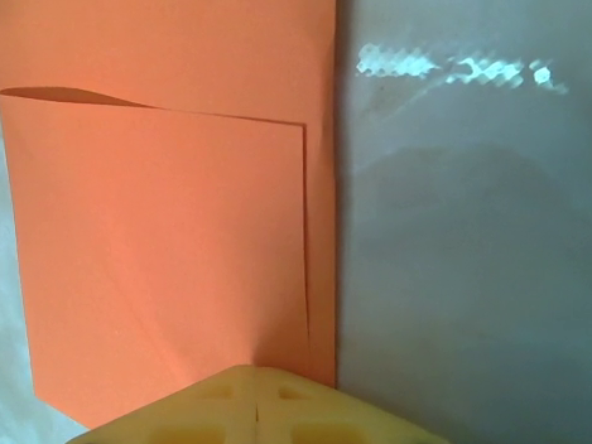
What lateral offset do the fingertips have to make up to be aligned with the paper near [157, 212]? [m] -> That's 0.020 meters left.
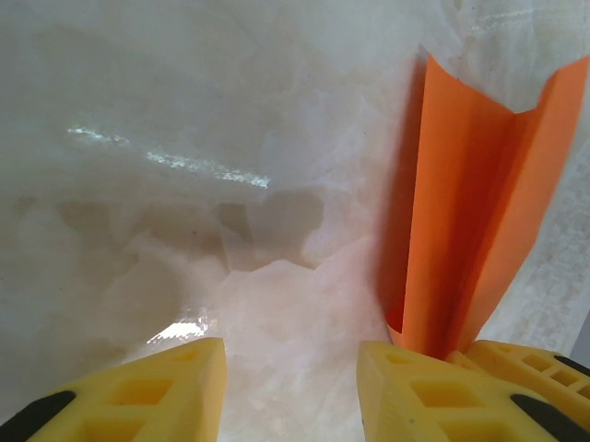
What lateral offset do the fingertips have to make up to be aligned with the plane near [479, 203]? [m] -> That's 0.090 meters right.
